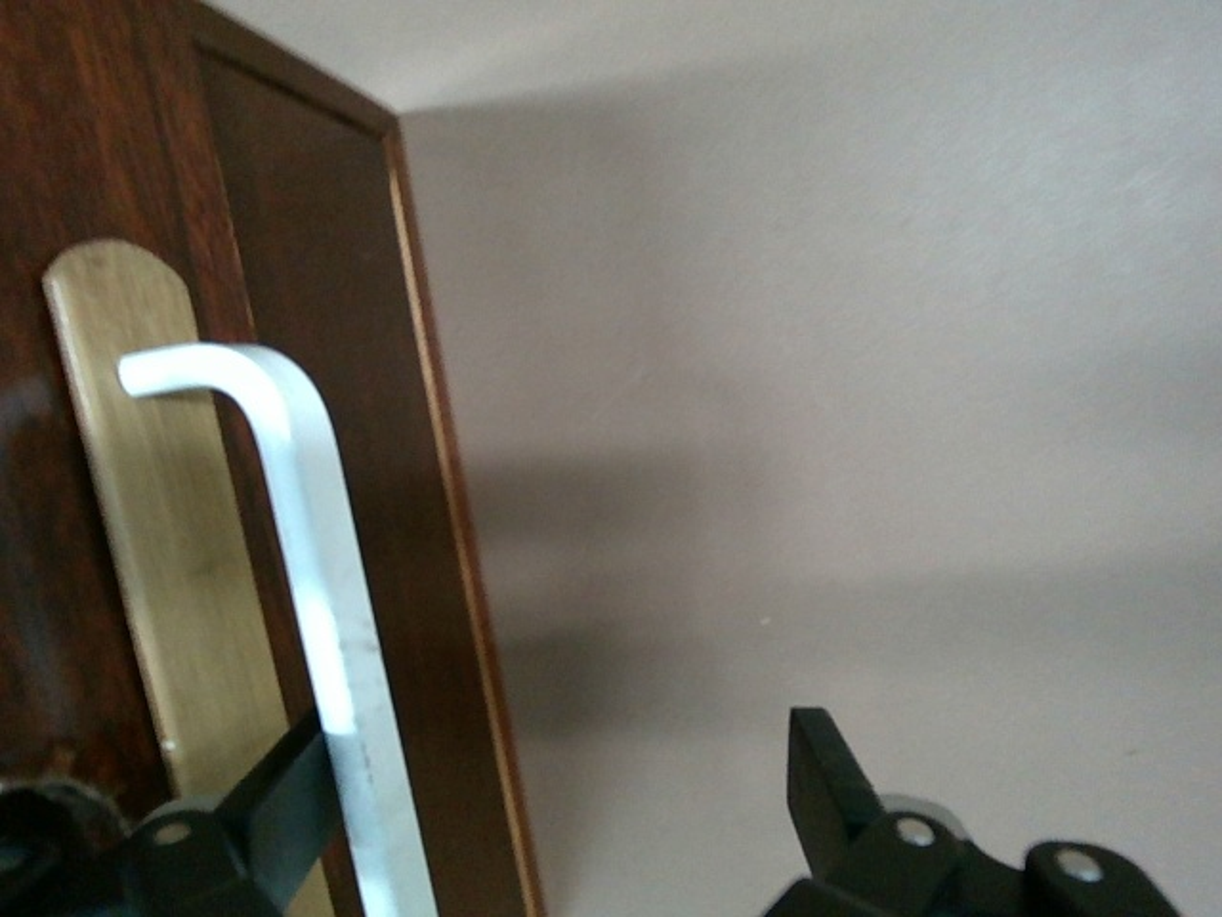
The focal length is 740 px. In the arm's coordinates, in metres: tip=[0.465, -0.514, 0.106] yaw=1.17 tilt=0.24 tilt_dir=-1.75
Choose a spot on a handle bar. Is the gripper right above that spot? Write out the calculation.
Handle bar: at (316, 554)
Spot straight below the gripper: (663, 589)
Gap right in the picture ≈ -0.029 m
Gap up in the picture ≈ 0.054 m
Picture right, in the arm's axes = (cos(yaw), sin(yaw)) = (cos(1.17), sin(1.17)) = (0.390, 0.921)
Picture up, in the arm's axes = (-sin(yaw), cos(yaw)) = (-0.921, 0.390)
Move = gap right × picture right + gap up × picture up = -0.029 × (0.390, 0.921) + 0.054 × (-0.921, 0.390) = (-0.061, -0.006) m
Goal = tip + move = (0.465, -0.514) + (-0.061, -0.006) = (0.404, -0.520) m
Distance to move = √((-0.061)² + (-0.006)²) = 0.061 m
Lined up (within 0.02 m)? 0.061 ≥ 0.02, so no
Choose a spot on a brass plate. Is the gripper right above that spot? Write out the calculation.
Brass plate: at (144, 537)
Spot straight below the gripper: (663, 589)
Gap right in the picture ≈ -0.065 m
Gap up in the picture ≈ 0.055 m
Picture right, in the arm's axes = (cos(yaw), sin(yaw)) = (cos(1.17), sin(1.17)) = (0.390, 0.921)
Picture up, in the arm's axes = (-sin(yaw), cos(yaw)) = (-0.921, 0.390)
Move = gap right × picture right + gap up × picture up = -0.065 × (0.390, 0.921) + 0.055 × (-0.921, 0.390) = (-0.076, -0.038) m
Goal = tip + move = (0.465, -0.514) + (-0.076, -0.038) = (0.389, -0.552) m
Distance to move = √((-0.076)² + (-0.038)²) = 0.085 m
Lined up (within 0.02 m)? 0.085 ≥ 0.02, so no
